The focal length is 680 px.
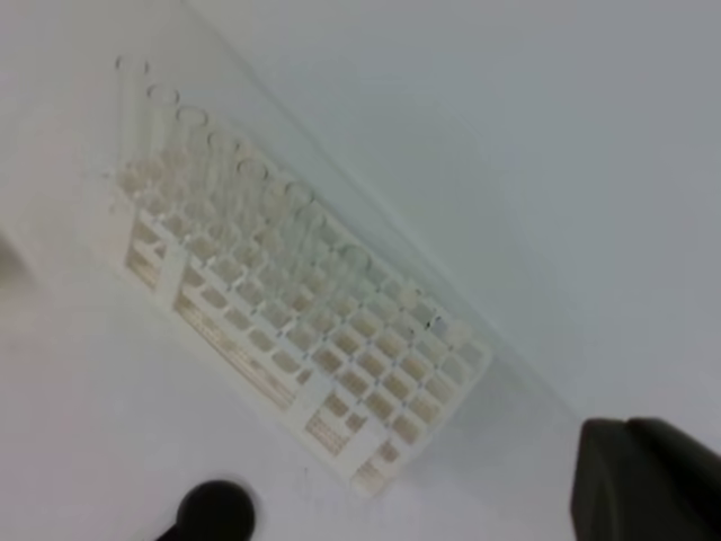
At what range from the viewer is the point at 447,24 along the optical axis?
19.32 inches

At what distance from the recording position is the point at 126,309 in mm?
457

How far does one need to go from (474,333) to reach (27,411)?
33.6cm

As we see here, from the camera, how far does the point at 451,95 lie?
51.2cm

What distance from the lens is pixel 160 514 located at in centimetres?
39.1

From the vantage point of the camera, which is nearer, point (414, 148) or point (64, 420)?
point (64, 420)

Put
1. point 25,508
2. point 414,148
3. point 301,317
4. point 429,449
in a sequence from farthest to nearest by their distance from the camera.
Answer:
point 414,148
point 429,449
point 301,317
point 25,508

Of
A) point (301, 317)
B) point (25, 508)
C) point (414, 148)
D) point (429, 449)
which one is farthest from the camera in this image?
point (414, 148)

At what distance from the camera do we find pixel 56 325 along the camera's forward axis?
1.419 feet

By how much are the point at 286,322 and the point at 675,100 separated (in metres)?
0.27

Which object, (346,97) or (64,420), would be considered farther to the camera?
(346,97)

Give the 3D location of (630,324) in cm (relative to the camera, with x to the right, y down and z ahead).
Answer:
(20.0, 2.4, 49.0)

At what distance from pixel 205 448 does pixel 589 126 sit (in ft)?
1.05

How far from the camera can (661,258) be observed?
17.92 inches

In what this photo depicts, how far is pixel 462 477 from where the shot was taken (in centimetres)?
48.0

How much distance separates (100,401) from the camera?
1.362 ft

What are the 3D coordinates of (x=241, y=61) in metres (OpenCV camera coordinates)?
(-0.101, -0.217, 0.652)

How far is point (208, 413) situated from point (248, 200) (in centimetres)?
14.0

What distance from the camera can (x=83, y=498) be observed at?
38.1cm

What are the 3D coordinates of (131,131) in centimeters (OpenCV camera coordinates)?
(-17.5, -12.8, 55.5)

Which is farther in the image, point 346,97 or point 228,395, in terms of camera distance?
point 346,97

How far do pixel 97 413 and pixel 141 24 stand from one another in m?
0.39

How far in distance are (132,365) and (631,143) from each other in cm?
34.6
